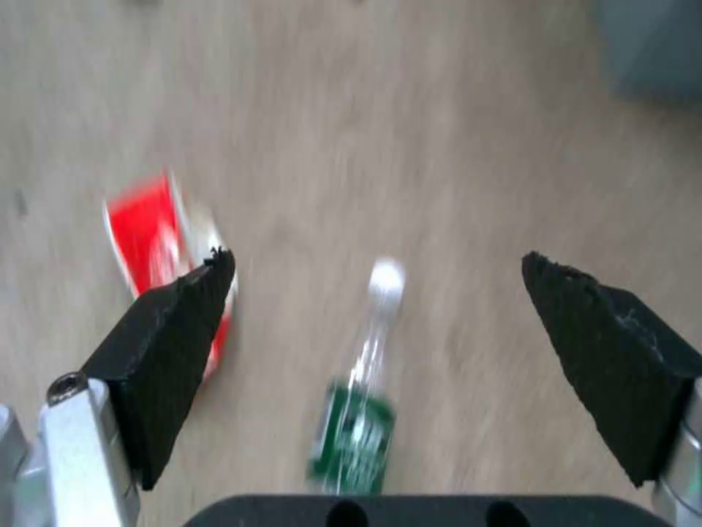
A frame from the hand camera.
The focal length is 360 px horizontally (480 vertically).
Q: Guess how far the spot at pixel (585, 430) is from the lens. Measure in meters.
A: about 0.335 meters
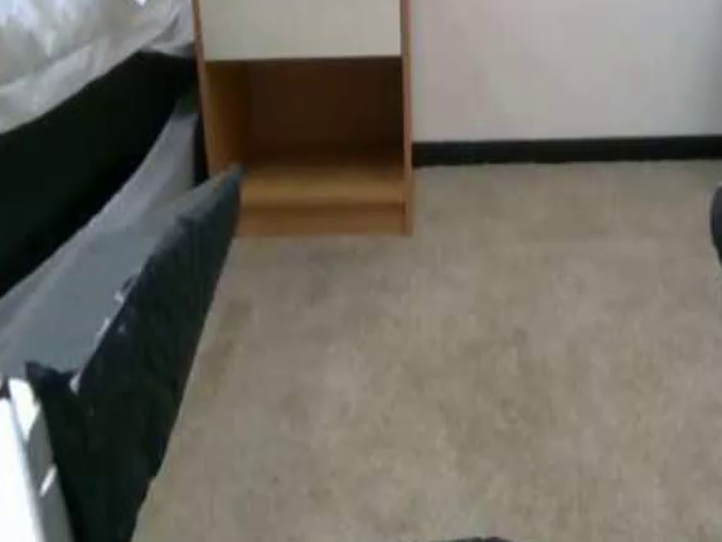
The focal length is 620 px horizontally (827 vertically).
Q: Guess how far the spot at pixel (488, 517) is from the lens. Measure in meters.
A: about 0.703 meters
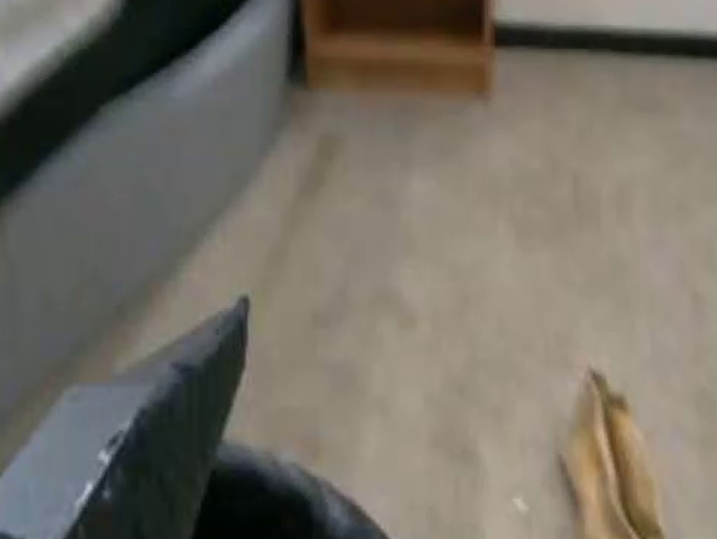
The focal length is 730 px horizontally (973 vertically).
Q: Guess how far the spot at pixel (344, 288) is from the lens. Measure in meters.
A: about 1.032 meters
